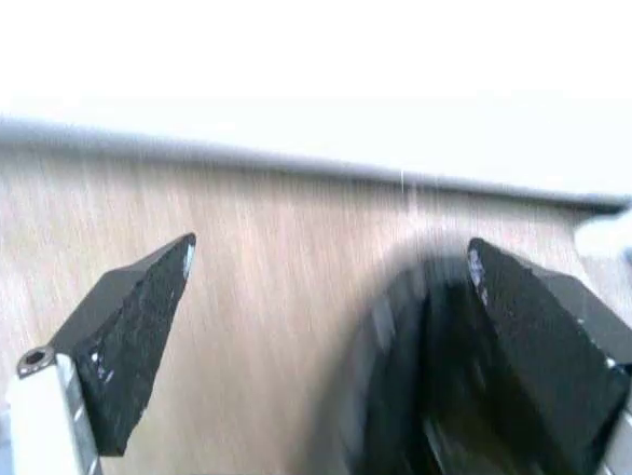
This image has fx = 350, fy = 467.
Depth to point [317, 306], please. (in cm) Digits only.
51.4

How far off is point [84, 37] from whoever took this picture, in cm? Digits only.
40.5

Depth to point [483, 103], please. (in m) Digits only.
0.572

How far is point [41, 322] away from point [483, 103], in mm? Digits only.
656

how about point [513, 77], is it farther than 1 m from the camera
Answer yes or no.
No

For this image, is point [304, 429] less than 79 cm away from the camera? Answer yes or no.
Yes

